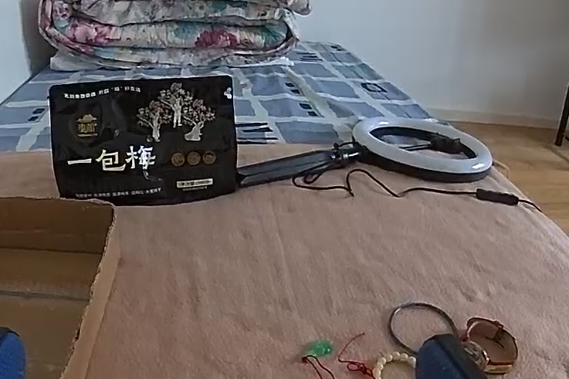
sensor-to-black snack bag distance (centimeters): 58.8
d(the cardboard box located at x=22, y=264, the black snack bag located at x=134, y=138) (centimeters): 21.2
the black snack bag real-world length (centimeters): 23.3
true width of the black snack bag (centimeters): 16.0
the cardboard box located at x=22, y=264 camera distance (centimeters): 47.0
